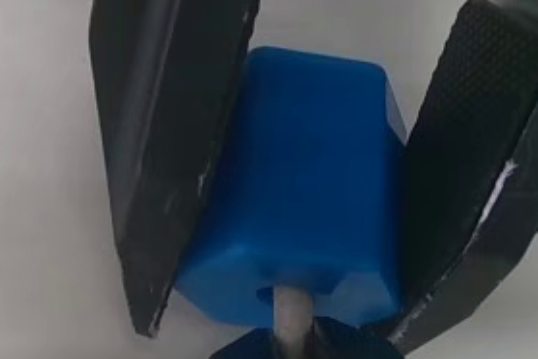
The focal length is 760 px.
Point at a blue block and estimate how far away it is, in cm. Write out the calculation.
Location: (301, 186)
Edges: (288, 283), (294, 50)
Apparent size = sqrt((294 - 288)^2 + (283 - 50)^2) = 233 px
True size ≈ 2.9 cm
Distance = focal length * true size / apparent size = 760 * 2.9 / 233 = 9.5 cm
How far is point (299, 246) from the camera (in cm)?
8.5
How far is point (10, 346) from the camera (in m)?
0.101
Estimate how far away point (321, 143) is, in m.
0.089
